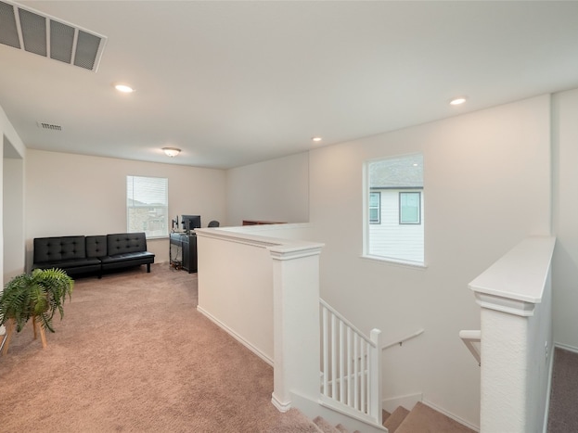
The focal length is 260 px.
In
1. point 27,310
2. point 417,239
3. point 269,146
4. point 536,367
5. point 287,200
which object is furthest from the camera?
point 287,200

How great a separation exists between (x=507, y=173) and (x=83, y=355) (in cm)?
465

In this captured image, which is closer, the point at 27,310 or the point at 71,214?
the point at 27,310

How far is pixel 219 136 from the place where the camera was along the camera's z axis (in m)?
4.07

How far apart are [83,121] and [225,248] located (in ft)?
8.38

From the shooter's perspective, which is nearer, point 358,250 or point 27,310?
point 27,310

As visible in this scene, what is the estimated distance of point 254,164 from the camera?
253 inches

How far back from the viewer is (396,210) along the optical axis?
4073mm

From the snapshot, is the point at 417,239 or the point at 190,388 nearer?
the point at 190,388

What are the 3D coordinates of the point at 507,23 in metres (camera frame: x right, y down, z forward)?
(1.35, -1.20, 1.60)

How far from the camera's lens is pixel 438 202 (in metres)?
3.37

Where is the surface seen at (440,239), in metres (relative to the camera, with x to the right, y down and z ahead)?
(1.96, 0.30, 3.35)

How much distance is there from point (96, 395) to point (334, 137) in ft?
13.3

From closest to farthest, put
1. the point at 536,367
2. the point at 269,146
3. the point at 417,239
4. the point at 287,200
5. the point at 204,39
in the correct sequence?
1. the point at 536,367
2. the point at 204,39
3. the point at 417,239
4. the point at 269,146
5. the point at 287,200

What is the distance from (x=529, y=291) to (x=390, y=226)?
341 centimetres

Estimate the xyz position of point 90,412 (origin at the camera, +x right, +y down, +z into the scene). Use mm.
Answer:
(-1312, 1292, 1688)

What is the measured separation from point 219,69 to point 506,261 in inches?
93.7

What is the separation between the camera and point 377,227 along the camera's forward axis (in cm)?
419

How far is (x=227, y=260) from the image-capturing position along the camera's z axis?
2.82m

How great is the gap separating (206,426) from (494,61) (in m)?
3.32

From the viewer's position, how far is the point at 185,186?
673 centimetres

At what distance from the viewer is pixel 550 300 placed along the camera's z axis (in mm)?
2286

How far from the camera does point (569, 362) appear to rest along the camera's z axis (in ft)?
8.00
